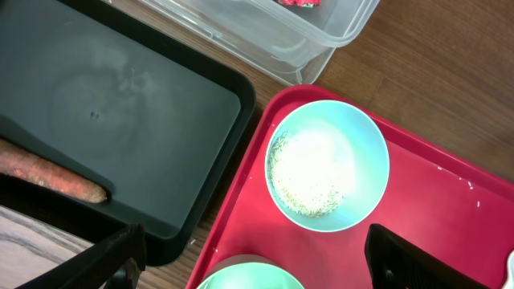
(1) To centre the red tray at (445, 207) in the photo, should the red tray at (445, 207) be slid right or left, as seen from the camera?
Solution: left
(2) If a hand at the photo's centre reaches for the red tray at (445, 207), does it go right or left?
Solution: right
